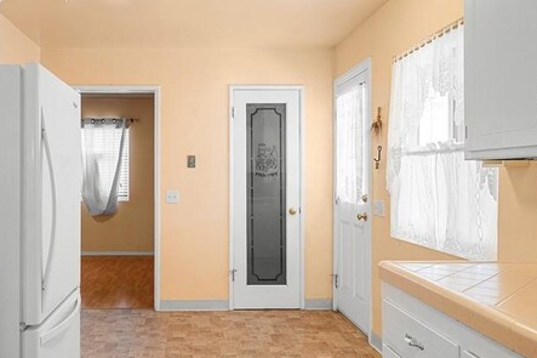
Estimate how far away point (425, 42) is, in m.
2.777
